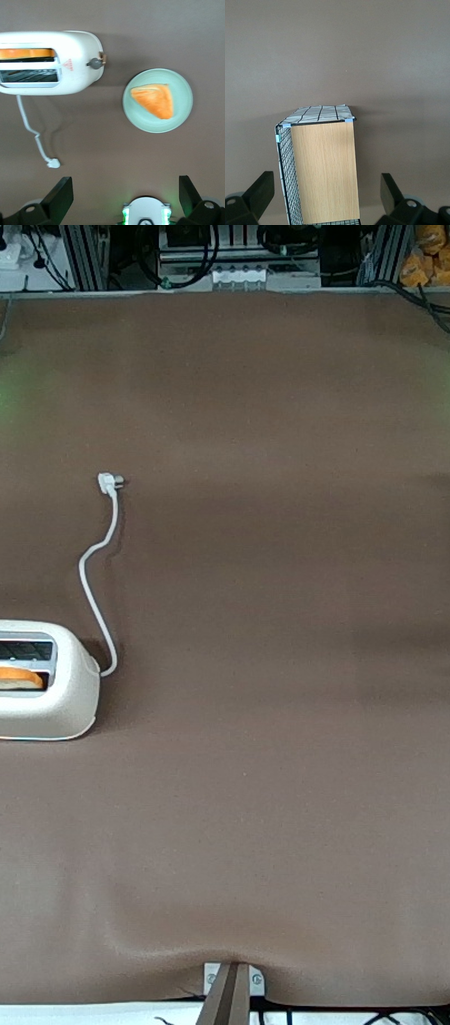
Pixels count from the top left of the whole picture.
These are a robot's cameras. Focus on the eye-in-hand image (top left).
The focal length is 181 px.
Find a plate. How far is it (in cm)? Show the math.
Position in the image: (183, 89)
Edge pixels: (122, 101), (192, 101)
Size in pixels = 192 − 122 = 70 px
Physical size ≈ 20.7 cm
Distance = focal length × physical size ÷ size in pixels = 181 × 20.7 ÷ 70 = 53.5 cm
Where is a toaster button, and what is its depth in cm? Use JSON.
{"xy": [95, 63], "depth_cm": 38.0}
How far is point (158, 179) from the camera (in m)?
0.668
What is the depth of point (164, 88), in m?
0.514
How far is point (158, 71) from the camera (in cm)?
51.1
